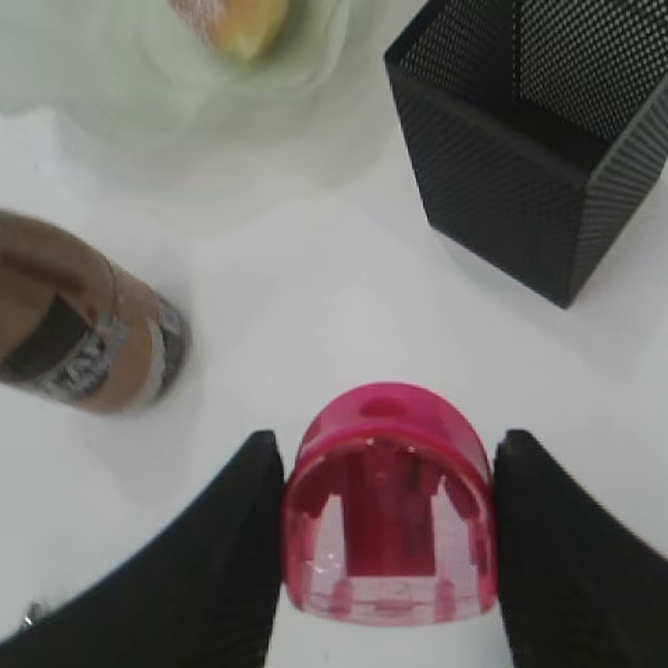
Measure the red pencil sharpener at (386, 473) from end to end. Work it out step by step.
Real span ≈ 3.7 cm
Edges: (383, 384), (392, 625)
Apparent span = √((392 - 383)² + (625 - 384)²) = 241 px
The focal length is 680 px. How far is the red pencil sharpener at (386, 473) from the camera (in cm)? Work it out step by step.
Depth = focal length · real span / apparent span = 680 · 3.7 / 241 = 10.4 cm
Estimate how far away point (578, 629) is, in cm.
7.3
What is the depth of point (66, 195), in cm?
34.1
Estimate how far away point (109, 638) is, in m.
0.062
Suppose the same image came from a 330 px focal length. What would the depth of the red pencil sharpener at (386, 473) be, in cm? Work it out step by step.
Depth = focal length · real span / apparent span = 330 · 3.7 / 241 = 5.1 cm
